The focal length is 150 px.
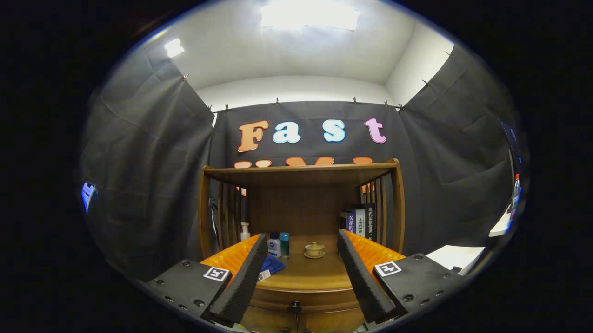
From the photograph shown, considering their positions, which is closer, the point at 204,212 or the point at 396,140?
the point at 204,212

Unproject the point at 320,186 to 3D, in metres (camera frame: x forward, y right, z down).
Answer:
(0.743, 0.118, 0.116)

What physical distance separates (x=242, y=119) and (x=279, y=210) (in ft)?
4.33

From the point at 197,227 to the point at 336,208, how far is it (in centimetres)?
113.6

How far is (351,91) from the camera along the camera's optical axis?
215.6 centimetres

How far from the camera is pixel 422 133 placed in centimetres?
114.9

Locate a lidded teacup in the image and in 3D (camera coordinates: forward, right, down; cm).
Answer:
[314, 249], at (56.6, 7.7, 41.4)

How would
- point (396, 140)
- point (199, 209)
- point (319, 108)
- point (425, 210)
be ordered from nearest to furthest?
point (199, 209) → point (425, 210) → point (396, 140) → point (319, 108)

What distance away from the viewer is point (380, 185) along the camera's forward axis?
1.630ft

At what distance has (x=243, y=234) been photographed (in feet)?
1.97

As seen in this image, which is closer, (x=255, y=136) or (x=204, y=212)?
(x=204, y=212)

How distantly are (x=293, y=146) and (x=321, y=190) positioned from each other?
679 millimetres

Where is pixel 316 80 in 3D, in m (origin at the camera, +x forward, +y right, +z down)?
(2.288, 0.343, -1.777)

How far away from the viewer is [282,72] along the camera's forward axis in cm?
230.5

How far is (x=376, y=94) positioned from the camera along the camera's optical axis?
2.15 metres

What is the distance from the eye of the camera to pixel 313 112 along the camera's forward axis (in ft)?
4.92

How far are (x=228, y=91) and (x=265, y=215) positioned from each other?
2682 millimetres

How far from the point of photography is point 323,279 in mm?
358
